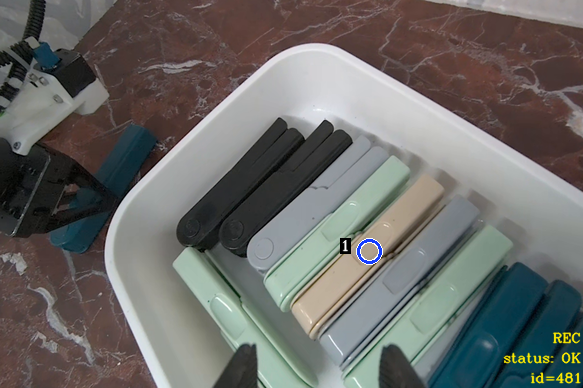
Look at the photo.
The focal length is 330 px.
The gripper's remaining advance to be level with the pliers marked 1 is 12.7 cm.
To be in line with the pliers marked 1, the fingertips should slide 3.9 cm to the right.
